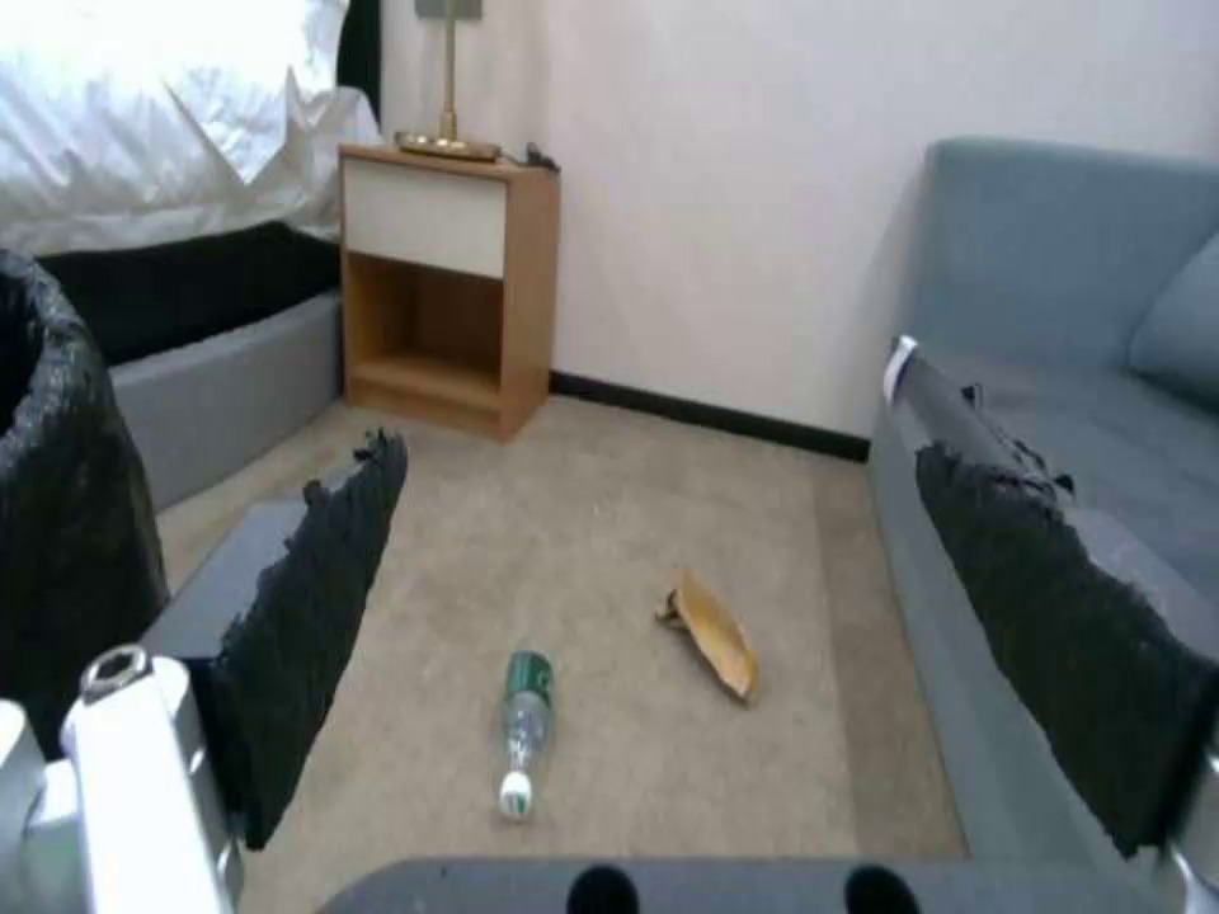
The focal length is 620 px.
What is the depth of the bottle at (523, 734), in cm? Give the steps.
Actual size: about 5.3 cm
Opposite edges: (501, 733), (550, 736)
Size in the image = sqrt((550 - 501)^2 + (736 - 733)^2) = 49 px
Distance = focal length * actual size / size in the image = 620 * 5.3 / 49 = 67.1 cm
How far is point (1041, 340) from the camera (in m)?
1.19
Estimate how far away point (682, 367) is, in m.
1.56
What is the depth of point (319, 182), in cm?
129.0
